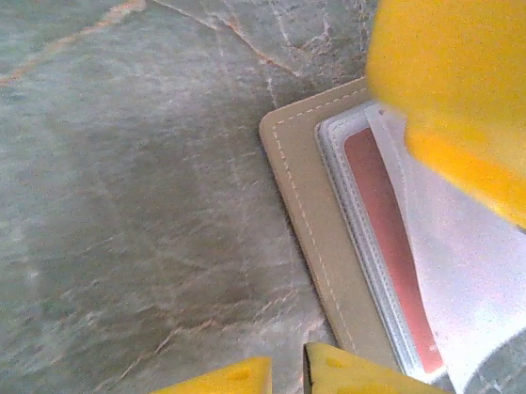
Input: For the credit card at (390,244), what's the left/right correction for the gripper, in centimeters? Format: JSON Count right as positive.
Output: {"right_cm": 3.2}
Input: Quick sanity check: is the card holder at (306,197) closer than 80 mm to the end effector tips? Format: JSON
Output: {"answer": true}
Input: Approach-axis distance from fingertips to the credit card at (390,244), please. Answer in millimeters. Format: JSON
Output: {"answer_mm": 32}
